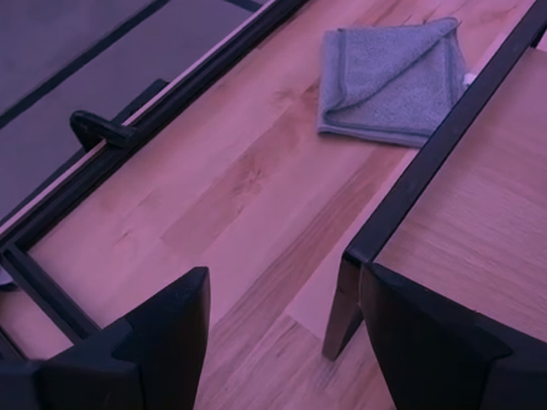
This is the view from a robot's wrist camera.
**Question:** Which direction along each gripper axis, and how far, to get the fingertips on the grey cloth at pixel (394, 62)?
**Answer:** Right by 14.9 cm; up by 6.1 cm; forward by 36.5 cm.

